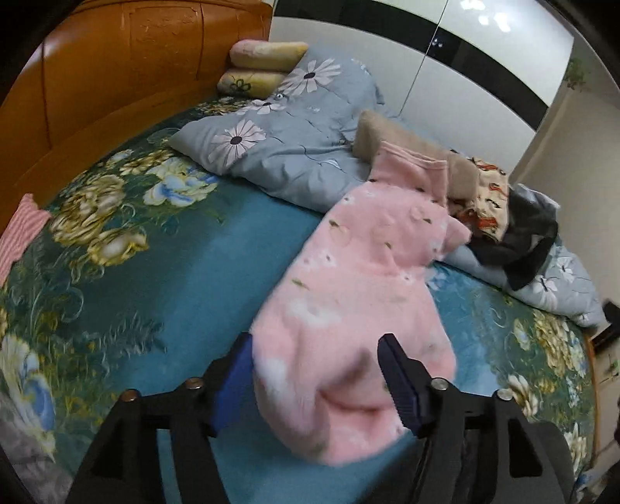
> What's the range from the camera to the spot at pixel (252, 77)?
approximately 80.2 cm
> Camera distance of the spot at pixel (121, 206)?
approximately 33.9 cm
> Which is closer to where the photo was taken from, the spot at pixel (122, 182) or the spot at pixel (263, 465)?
the spot at pixel (263, 465)
